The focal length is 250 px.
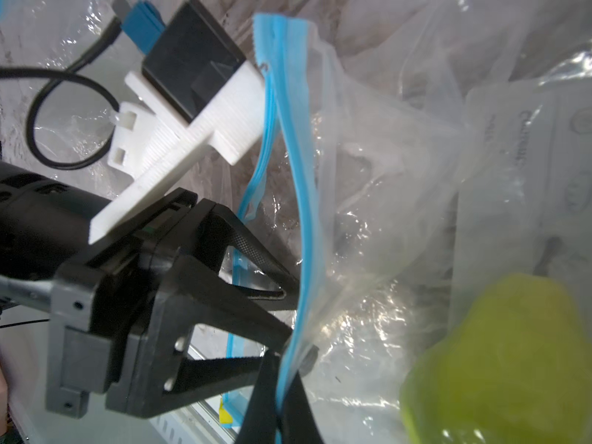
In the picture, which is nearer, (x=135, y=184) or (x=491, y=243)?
(x=135, y=184)

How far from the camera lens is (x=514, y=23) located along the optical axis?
108 millimetres

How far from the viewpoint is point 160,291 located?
0.081 metres

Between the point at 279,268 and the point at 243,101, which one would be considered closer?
the point at 243,101

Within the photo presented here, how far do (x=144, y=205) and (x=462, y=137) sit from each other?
145 mm

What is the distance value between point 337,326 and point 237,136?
0.404ft

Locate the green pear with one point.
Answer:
(497, 357)

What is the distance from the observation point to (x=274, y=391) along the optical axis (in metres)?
0.072

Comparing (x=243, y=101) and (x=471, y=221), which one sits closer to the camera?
(x=243, y=101)

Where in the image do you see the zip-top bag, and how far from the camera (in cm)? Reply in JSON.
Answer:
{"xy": [371, 184], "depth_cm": 13.9}

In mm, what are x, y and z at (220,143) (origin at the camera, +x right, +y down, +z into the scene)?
(-28, -27, 90)

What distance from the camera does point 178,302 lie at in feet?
0.272

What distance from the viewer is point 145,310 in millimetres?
91

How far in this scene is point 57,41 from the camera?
25.4 centimetres

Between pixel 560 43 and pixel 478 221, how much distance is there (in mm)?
69

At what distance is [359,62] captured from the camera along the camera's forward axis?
0.133m

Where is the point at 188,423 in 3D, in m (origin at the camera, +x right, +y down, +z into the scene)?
(-0.107, 0.185, 0.238)

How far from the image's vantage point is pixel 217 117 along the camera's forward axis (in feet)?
0.283
